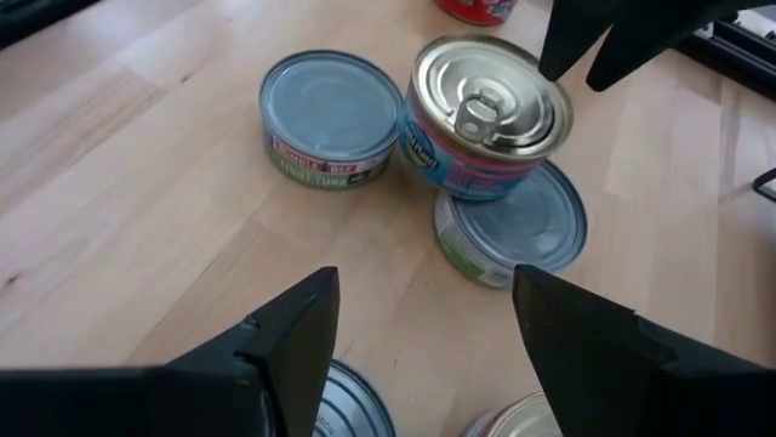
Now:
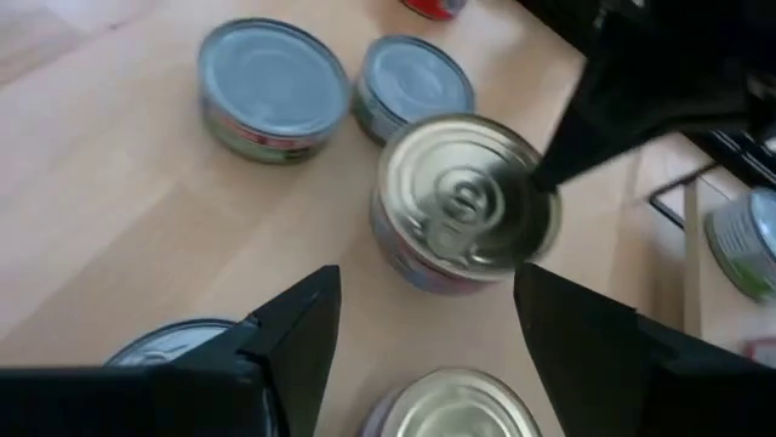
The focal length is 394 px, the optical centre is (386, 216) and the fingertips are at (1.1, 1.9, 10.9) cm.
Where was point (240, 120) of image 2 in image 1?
[302, 151]
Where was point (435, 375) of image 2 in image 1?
[532, 400]
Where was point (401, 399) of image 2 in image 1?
[496, 428]
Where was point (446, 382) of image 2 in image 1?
[545, 408]
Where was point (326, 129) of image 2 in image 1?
[384, 149]
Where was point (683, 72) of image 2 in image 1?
out of view
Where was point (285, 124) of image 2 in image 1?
[344, 149]
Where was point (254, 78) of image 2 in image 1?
[311, 108]
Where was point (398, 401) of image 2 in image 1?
[492, 430]
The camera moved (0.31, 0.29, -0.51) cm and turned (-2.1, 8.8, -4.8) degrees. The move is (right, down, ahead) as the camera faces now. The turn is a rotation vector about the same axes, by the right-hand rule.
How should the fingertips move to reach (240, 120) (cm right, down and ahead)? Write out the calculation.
In image 1: (302, 151)
Lens distortion: small
With the camera's turn undone = (302, 151) rotated by (2.1, -8.8, 4.8) degrees = (242, 123)
Shift in y = 123 - 120 = 3 px, too small to triangulate
Depth ~ 20.5 cm
Right of the camera = (x - centre x) * depth / focal length = (240 - 386) * 20.5 / 394 = -7.6 cm
Down from the camera = (y - centre y) * depth / focal length = (120 - 216) * 20.5 / 394 = -5.0 cm
From the fingertips = (right, down, depth) - fingertips = (-7.6, -5.0, 20.5) - (1.1, 1.9, 10.9) = (-8.7, -6.9, 9.6) cm
Would the fingertips close on that exact spot? no
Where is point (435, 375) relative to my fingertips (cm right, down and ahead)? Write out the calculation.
In image 1: (532, 400)
Lens distortion: small, but the shift is too small to rely on once the turn is undone
Depth ~ 18.1 cm
Right of the camera = (x - centre x) * depth / focal length = (435 - 386) * 18.1 / 394 = 2.3 cm
Down from the camera = (y - centre y) * depth / focal length = (375 - 216) * 18.1 / 394 = 7.3 cm
From the fingertips = (right, down, depth) - fingertips = (2.3, 7.3, 18.1) - (1.1, 1.9, 10.9) = (1.2, 5.4, 7.2) cm
Would the fingertips close on that exact spot? no
